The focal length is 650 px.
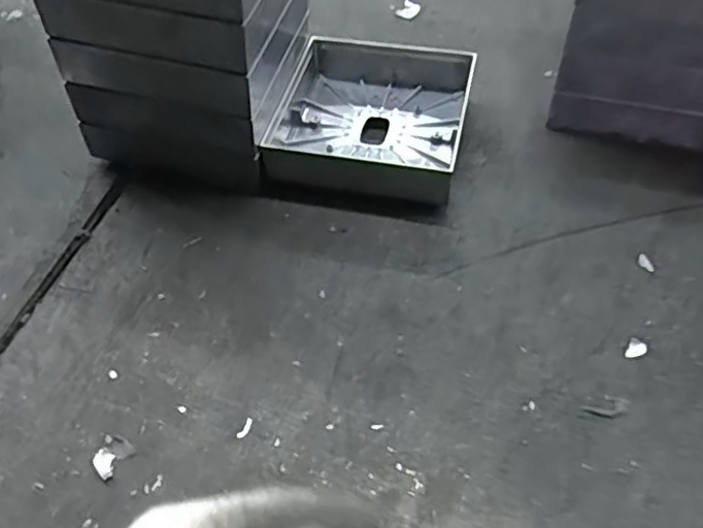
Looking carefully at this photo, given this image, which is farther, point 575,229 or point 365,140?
point 365,140

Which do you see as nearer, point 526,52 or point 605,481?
point 605,481

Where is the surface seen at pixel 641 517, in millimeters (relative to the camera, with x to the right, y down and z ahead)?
(142, 124, 320)

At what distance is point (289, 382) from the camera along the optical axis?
37.7 centimetres

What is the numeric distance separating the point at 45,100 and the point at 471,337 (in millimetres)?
393

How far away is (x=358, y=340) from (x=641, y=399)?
162 mm

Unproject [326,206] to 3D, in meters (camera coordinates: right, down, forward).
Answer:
(-0.018, -0.041, 0.464)

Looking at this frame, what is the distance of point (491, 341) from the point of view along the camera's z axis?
0.39 meters

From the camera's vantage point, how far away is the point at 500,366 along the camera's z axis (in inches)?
14.80

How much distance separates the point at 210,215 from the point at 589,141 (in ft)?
0.94

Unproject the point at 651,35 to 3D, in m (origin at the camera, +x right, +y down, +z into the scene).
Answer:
(0.197, -0.150, 0.427)

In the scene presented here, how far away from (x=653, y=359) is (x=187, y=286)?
28.7 centimetres

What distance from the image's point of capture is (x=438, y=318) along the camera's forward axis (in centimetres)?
40.0

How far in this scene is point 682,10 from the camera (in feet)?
1.35

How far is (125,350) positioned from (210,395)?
6.5 centimetres

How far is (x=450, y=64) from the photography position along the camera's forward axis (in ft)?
1.69

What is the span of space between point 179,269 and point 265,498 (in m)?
0.20

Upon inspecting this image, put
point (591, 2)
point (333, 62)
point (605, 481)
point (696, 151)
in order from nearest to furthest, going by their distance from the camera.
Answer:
1. point (605, 481)
2. point (591, 2)
3. point (696, 151)
4. point (333, 62)

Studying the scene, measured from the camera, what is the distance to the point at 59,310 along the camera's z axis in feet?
1.36

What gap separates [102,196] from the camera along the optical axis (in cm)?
47.0

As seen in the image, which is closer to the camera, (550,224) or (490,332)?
(490,332)

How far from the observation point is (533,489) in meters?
0.33

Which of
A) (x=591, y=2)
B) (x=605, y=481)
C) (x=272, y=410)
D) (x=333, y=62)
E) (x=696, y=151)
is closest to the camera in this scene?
(x=605, y=481)
